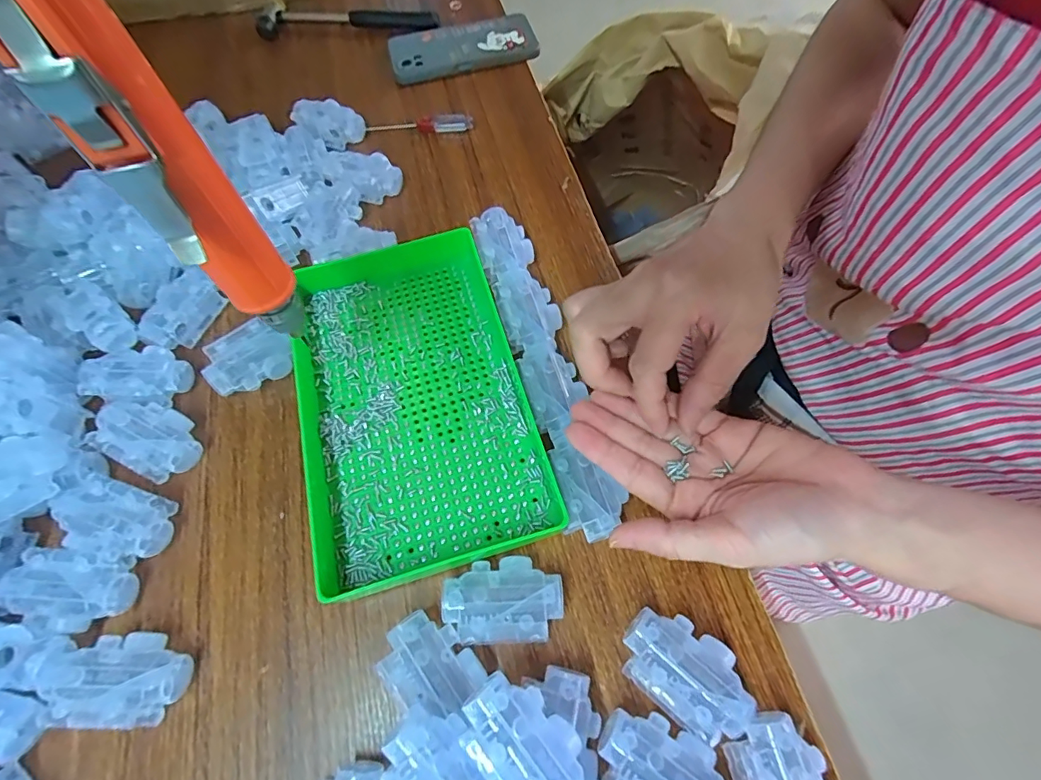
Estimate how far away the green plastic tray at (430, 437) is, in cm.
34.2
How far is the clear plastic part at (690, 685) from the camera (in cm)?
26.6
